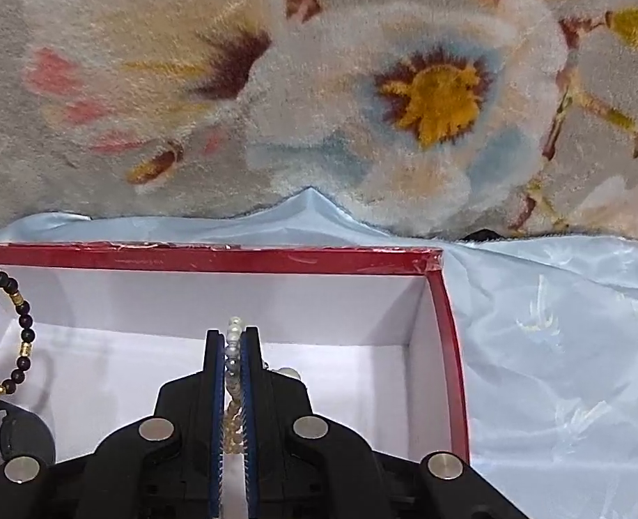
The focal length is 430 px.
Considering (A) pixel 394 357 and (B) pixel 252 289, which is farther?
(A) pixel 394 357

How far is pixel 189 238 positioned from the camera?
31.6cm

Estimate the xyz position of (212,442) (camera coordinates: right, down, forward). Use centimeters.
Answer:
(-2.0, 3.6, 7.7)

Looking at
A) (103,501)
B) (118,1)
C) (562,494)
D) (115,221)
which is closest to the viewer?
(103,501)

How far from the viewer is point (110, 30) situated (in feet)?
0.65

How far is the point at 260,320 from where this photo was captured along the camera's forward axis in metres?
0.26

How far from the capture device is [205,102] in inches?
9.69

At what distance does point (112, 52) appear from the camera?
21.0 cm

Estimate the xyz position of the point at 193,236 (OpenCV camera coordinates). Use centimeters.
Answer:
(-9.5, -1.8, 31.9)

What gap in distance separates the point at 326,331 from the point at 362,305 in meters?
0.03

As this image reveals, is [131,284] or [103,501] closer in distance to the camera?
[103,501]

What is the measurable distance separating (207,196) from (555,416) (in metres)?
0.29

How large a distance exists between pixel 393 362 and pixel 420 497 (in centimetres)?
20.4

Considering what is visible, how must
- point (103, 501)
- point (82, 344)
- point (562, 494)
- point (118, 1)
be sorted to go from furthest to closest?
point (82, 344) > point (562, 494) > point (118, 1) > point (103, 501)

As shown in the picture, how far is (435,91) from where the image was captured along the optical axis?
236mm

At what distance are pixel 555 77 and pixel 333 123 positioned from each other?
15.0 cm

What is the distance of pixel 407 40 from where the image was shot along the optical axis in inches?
8.35

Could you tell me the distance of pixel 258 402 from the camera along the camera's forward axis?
0.09 m

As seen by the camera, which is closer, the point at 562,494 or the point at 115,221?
the point at 562,494

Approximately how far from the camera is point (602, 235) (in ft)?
1.08

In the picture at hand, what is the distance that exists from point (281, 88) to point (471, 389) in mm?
222

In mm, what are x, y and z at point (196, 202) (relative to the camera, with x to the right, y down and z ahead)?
(-94, -44, 320)

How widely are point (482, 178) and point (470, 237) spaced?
7.0 cm
